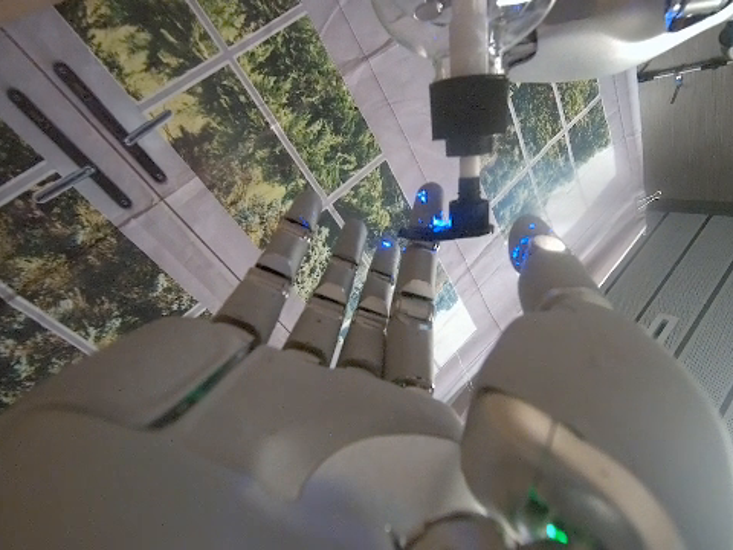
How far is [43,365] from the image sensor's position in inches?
16.80

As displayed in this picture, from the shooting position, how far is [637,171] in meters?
0.810

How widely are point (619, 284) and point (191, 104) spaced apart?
181.2cm

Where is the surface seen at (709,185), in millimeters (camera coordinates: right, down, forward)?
(1705, -413, 1495)

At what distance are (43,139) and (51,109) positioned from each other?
0.029 meters

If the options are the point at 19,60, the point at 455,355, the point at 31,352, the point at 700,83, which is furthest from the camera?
the point at 700,83

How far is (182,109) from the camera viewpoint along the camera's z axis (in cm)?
42.7

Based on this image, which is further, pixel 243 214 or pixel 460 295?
pixel 460 295

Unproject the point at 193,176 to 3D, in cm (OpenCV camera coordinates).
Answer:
(-20.2, -10.8, 44.4)

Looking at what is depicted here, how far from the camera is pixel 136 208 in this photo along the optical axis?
0.428 m

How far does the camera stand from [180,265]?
1.504 feet

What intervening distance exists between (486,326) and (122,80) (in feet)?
2.168

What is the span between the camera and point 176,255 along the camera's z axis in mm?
455

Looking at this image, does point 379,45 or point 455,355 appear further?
point 455,355

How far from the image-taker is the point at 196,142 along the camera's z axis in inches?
17.29

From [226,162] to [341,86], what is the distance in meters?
0.182

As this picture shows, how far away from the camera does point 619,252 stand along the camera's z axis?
0.844 metres

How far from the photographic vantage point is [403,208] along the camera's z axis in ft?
1.869

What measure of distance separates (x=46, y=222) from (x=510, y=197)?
67.3 centimetres

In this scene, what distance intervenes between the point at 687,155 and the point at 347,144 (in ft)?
6.351

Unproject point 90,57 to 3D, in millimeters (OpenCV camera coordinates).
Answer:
(-269, -199, 388)

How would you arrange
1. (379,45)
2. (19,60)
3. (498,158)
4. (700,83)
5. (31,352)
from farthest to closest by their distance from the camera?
(700,83) → (498,158) → (379,45) → (31,352) → (19,60)
